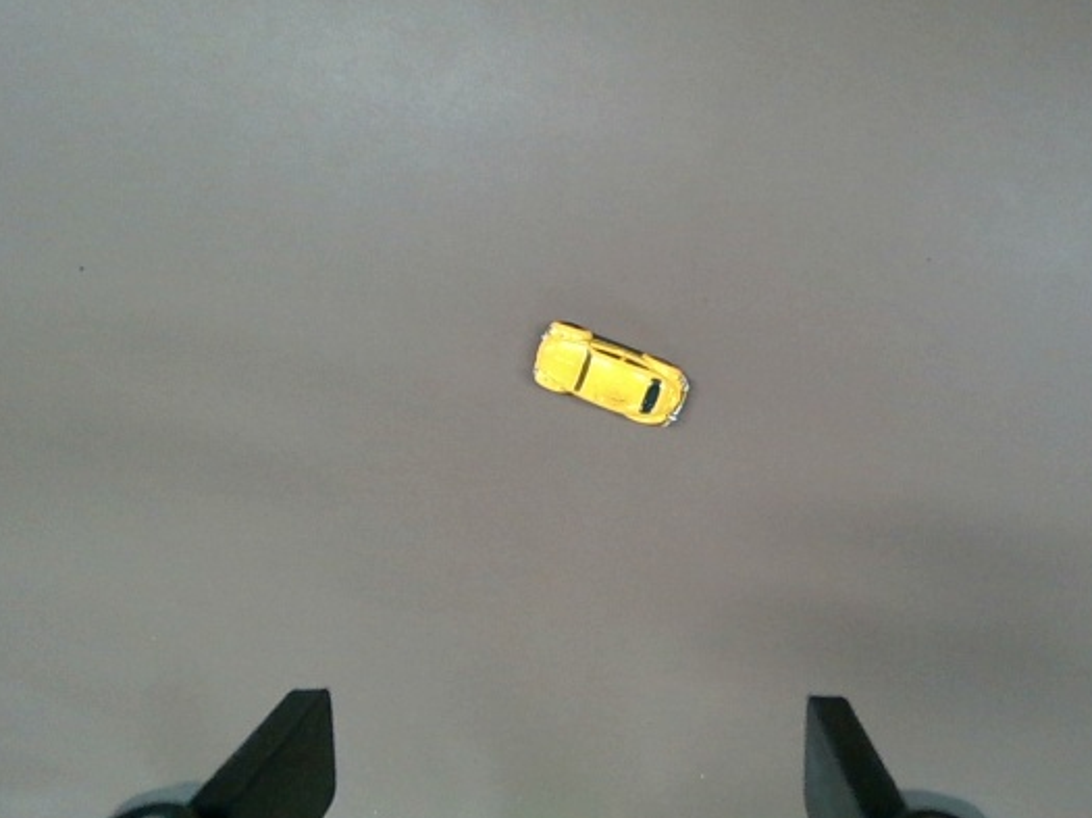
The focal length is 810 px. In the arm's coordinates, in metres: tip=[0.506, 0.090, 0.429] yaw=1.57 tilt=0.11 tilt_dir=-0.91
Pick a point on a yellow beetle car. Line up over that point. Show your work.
Yellow beetle car: at (620, 379)
Where the gripper would land: (656, 400)
Offset right in the picture ≈ -0.024 m
Offset up in the picture ≈ 0.015 m
Picture right, in the arm's axes = (cos(yaw), sin(yaw)) = (cos(1.57), sin(1.57)) = (0.001, 1.000)
Picture up, in the arm's axes = (-sin(yaw), cos(yaw)) = (-1.000, 0.001)
Move = offset right × picture right + offset up × picture up = -0.024 × (0.001, 1.000) + 0.015 × (-1.000, 0.001) = (-0.015, -0.024) m
Target = tip + move = (0.506, 0.090) + (-0.015, -0.024) = (0.491, 0.066) m
Distance to move = √((-0.015)² + (-0.024)²) = 0.028 m
Lined up to begin with (within 0.02 m)? 0.028 ≥ 0.02, so no
